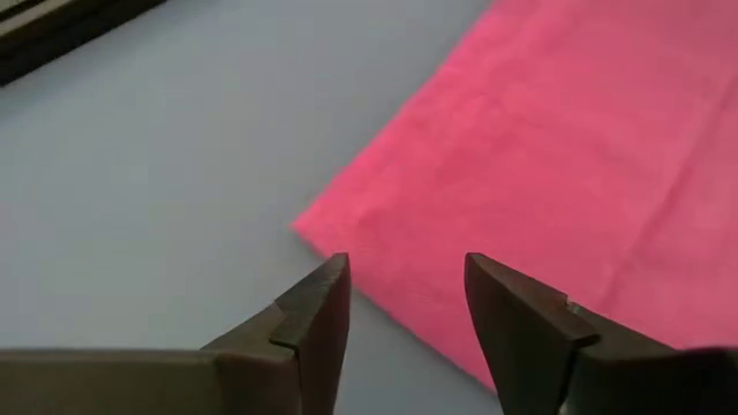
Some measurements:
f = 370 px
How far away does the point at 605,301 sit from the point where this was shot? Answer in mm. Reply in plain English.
Seen from the camera, the point at 605,301 lies at a depth of 143 mm.
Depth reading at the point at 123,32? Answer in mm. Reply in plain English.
The distance between the camera and the point at 123,32 comes out to 185 mm.
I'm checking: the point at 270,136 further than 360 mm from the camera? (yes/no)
No
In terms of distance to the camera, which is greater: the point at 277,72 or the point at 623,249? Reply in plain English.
Given the point at 277,72 and the point at 623,249, the farther one from the lens is the point at 277,72.
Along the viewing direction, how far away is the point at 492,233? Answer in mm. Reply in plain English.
From the viewpoint of this photo, the point at 492,233 is 153 mm away.
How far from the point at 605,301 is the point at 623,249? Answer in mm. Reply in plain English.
The point at 623,249 and the point at 605,301 sit about 24 mm from each other.
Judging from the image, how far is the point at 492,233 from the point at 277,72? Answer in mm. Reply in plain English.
The actual distance between the point at 492,233 and the point at 277,72 is close to 125 mm.
